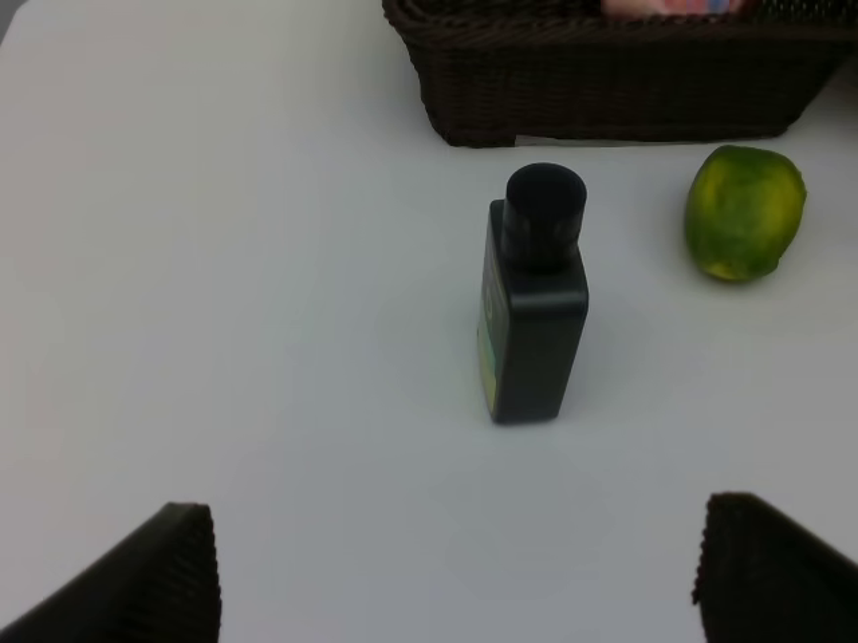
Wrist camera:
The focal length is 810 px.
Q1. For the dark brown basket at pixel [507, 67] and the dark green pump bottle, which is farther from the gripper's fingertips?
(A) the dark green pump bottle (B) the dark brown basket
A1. B

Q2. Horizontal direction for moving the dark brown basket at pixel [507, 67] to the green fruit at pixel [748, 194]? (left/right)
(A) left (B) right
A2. B

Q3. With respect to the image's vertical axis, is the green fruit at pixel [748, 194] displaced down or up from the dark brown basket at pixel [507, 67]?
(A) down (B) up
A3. A

